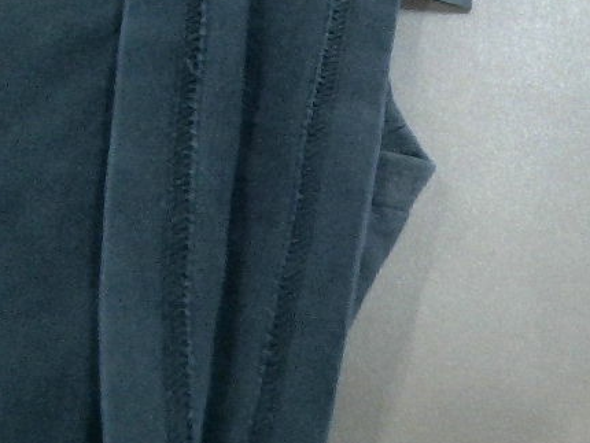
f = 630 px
(1) the depth at the point at (13,344)? Answer in a sentence.
Solution: Seen from the camera, the point at (13,344) lies at a depth of 16.5 centimetres.
(2) Which is nearer in depth, the point at (338,144) or the point at (465,18)? Answer in a sentence.
Solution: Looking at the point at (338,144) and the point at (465,18), what sits nearer the lens is the point at (338,144).
(3) So is the point at (509,39) further from the camera than 30 centimetres, would you say?
Solution: no
(4) How far away from the viewer does the point at (26,210) sit? Answer in a sentence.
Solution: The image puts the point at (26,210) at a depth of 17.5 centimetres.
